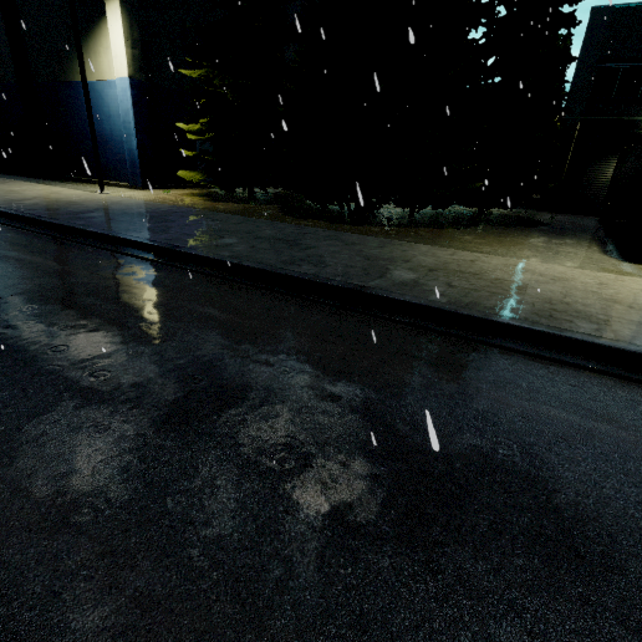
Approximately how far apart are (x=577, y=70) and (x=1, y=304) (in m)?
28.5

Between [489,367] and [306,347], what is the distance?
2.50m

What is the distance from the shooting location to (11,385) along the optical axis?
14.1 feet

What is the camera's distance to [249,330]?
19.7 ft

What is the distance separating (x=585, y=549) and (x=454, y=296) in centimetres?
500

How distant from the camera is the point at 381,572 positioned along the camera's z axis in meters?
2.52

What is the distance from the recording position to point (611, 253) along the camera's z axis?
1324 cm

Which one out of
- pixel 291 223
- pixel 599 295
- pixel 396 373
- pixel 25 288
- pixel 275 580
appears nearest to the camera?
pixel 275 580

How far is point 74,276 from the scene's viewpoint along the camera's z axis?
791cm

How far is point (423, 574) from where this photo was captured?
2.53 meters

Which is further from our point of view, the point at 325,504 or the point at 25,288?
the point at 25,288

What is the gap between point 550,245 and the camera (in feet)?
45.5

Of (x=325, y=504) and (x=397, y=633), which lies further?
(x=325, y=504)

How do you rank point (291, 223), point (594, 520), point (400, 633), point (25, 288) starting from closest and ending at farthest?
1. point (400, 633)
2. point (594, 520)
3. point (25, 288)
4. point (291, 223)

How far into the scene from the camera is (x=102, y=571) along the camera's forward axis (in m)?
2.42

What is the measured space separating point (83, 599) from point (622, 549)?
3627 mm

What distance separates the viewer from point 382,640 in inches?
84.4

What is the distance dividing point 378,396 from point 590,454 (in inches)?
83.4

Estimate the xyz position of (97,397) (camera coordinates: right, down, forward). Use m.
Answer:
(-2.35, 0.82, 4.17)

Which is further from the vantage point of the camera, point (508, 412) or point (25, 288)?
point (25, 288)

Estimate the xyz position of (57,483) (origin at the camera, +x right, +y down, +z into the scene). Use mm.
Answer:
(-2065, 1281, 3065)

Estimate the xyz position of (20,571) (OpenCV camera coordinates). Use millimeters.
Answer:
(-1868, 1563, 2396)

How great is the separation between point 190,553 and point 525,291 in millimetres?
7506
